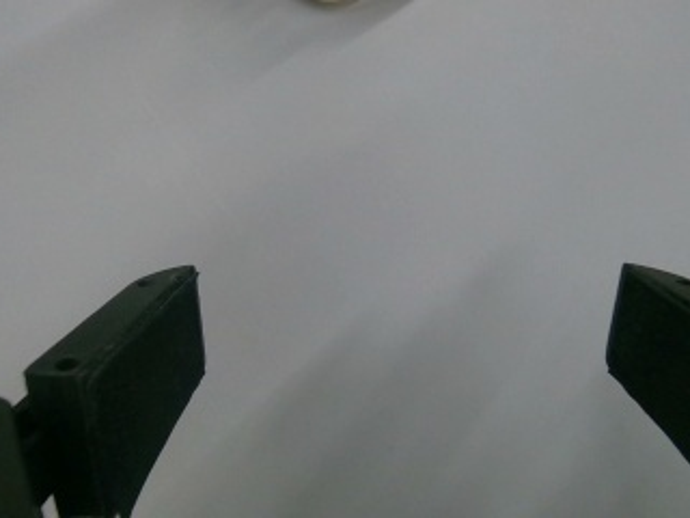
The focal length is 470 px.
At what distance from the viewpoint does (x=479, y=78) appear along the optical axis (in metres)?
0.186

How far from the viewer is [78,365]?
6.2 centimetres

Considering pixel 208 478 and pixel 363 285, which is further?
pixel 363 285

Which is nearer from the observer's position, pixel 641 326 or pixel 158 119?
pixel 641 326

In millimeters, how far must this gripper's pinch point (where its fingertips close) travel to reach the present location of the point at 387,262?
39

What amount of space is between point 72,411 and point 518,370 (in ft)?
0.359

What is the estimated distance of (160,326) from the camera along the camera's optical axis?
0.078 metres

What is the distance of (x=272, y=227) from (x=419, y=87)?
8.4 centimetres

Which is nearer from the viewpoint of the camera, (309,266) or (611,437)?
(611,437)

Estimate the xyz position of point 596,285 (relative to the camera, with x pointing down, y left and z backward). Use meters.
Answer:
(0.008, -0.076, -0.139)

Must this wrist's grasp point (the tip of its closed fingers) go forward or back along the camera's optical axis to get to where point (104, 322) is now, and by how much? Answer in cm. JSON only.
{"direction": "back", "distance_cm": 4.0}

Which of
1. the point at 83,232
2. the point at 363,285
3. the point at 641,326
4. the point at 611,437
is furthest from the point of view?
the point at 83,232

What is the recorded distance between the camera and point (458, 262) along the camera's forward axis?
149 millimetres

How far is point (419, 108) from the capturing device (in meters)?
0.182

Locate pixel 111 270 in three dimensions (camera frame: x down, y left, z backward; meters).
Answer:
(0.004, 0.081, -0.164)

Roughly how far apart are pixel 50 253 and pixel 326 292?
10.4 cm

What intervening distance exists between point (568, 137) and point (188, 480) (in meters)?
0.166

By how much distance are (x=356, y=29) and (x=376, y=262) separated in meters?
0.120

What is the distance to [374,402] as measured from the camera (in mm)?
131

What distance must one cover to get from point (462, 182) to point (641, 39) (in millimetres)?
103

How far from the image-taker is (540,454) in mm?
119

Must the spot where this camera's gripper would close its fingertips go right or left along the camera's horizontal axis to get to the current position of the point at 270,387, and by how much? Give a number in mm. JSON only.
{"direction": "left", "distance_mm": 33}

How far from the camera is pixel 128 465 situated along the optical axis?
7.0 cm

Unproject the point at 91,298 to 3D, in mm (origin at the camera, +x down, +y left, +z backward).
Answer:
(13, 86, -159)

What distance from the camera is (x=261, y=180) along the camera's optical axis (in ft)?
0.575

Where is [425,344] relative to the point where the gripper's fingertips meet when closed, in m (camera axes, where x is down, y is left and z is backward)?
(0.018, -0.012, -0.024)

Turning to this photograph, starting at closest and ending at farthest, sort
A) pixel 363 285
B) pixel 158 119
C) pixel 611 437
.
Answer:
1. pixel 611 437
2. pixel 363 285
3. pixel 158 119
